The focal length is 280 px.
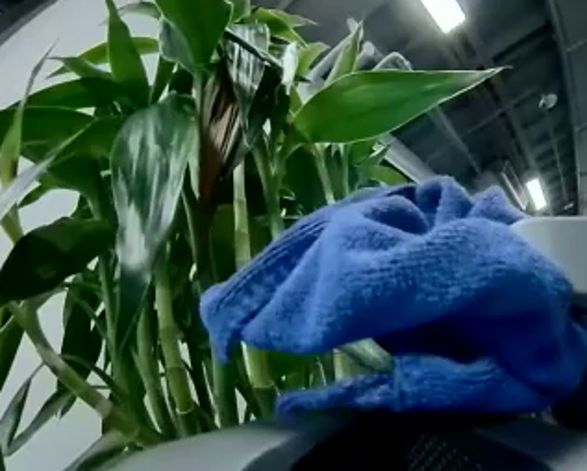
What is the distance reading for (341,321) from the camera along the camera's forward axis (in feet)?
0.253

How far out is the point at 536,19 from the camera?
1.390 meters

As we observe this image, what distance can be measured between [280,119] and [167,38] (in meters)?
0.154

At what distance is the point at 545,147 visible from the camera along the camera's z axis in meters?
2.428

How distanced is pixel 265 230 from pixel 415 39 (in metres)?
2.310

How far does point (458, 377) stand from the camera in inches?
2.61

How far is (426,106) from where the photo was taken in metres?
0.177

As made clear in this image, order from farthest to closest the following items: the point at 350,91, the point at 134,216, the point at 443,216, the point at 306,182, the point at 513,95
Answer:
the point at 513,95
the point at 306,182
the point at 350,91
the point at 134,216
the point at 443,216

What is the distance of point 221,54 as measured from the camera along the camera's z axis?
0.719 ft

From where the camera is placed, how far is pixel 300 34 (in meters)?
1.825

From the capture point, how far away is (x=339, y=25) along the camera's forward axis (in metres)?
1.752

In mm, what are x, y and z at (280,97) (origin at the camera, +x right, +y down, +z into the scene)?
(-15, -113, 227)

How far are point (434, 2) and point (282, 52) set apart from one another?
1.820 meters

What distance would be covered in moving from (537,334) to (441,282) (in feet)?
0.123

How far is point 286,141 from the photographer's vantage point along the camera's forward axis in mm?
314

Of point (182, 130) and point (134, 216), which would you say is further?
point (182, 130)

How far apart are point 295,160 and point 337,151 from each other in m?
0.100

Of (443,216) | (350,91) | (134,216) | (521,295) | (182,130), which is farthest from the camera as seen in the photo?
(350,91)

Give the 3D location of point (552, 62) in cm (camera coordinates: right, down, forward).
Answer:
(220.0, -171.3, 161.1)

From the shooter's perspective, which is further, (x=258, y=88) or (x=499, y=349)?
(x=258, y=88)

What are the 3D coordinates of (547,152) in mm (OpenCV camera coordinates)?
(3068, -1148, 2487)

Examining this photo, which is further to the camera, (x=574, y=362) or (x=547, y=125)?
(x=547, y=125)

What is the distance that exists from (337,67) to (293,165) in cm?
13.6
